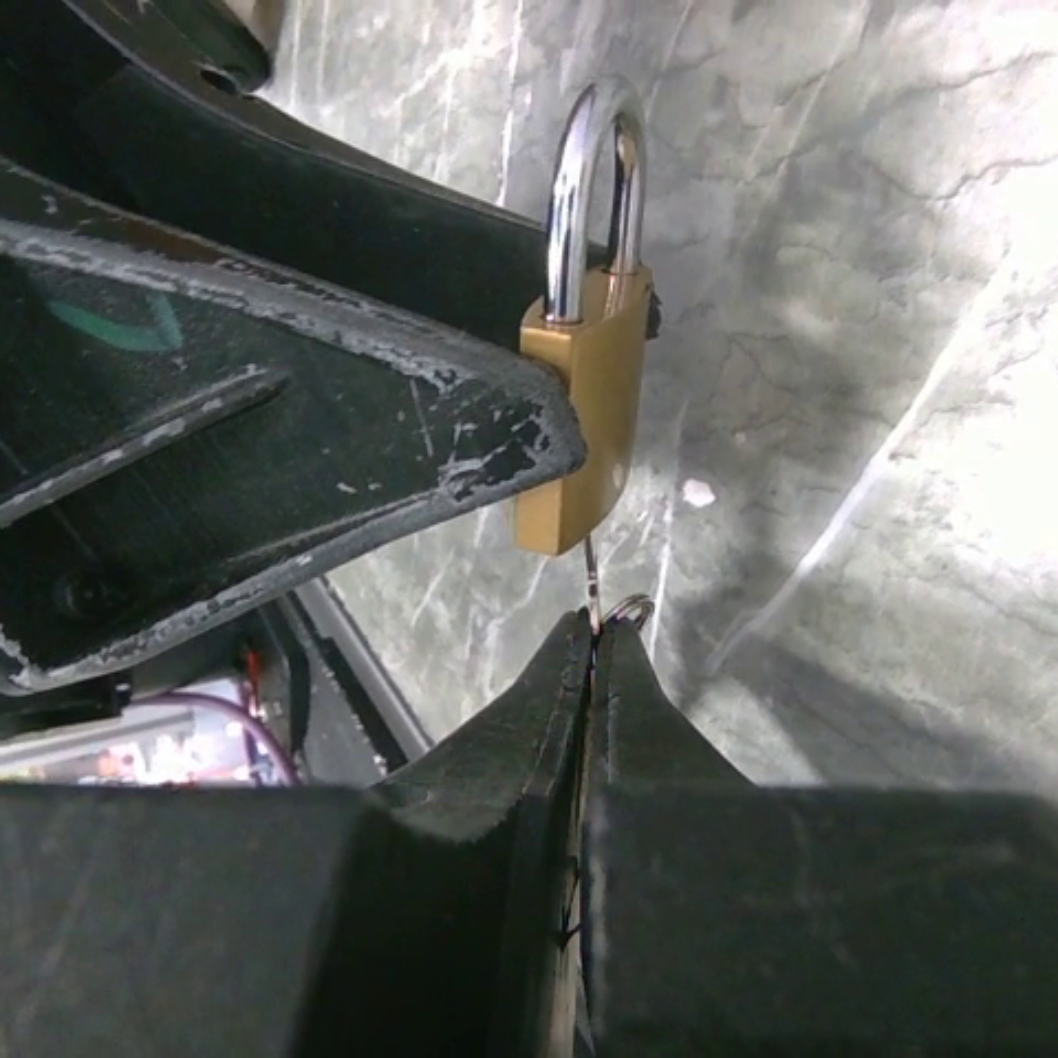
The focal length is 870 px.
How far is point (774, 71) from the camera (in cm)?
12.8
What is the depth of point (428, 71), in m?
0.224
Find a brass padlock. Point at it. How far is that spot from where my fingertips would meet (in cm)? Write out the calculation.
Where the fingertips would meet: pixel (600, 632), depth ~ 14.9 cm
Brass padlock: pixel (583, 329), depth ~ 10.4 cm
Forward = object depth - fingertip depth = 10.4 - 14.9 = -4.5 cm
Right of the fingertips ~ 0.0 cm
Down from the fingertips ~ -4.2 cm
Straight-line distance = sqrt(forward**2 + right**2 + down**2) = sqrt((-4.5)**2 + 0.0**2 + (-4.2)**2) = 6.2 cm
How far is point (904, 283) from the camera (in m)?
0.114
